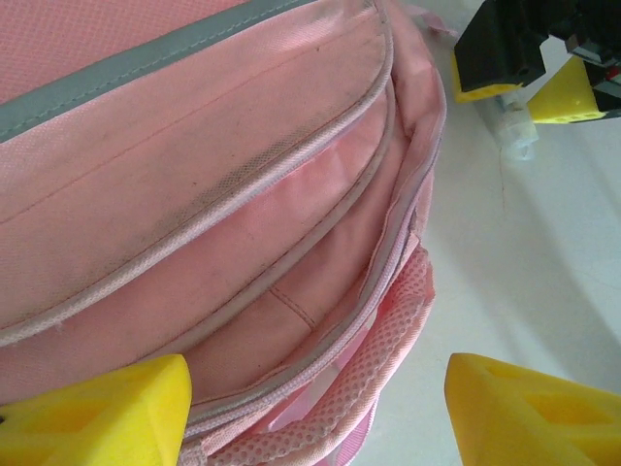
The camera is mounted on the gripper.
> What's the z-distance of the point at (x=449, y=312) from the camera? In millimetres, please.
The camera is 262 mm from the point at (x=449, y=312).
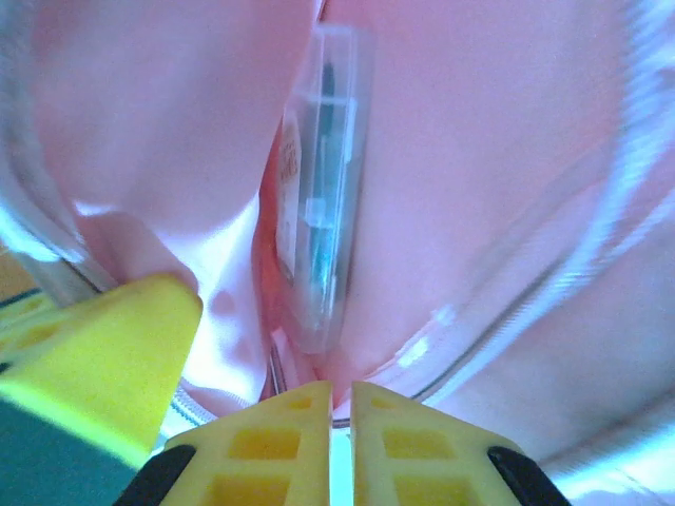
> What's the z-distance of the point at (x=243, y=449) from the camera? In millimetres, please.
The camera is 71 mm from the point at (x=243, y=449).
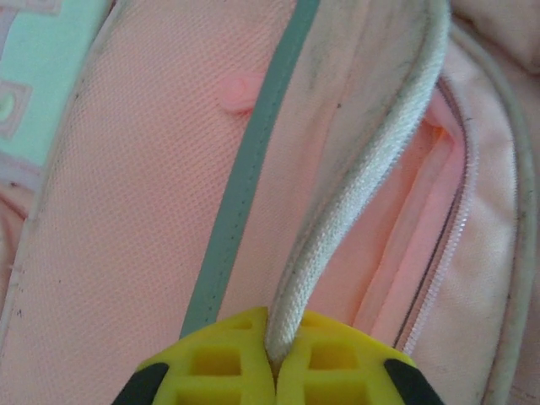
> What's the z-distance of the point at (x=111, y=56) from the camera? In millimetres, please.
The camera is 144 mm from the point at (x=111, y=56).
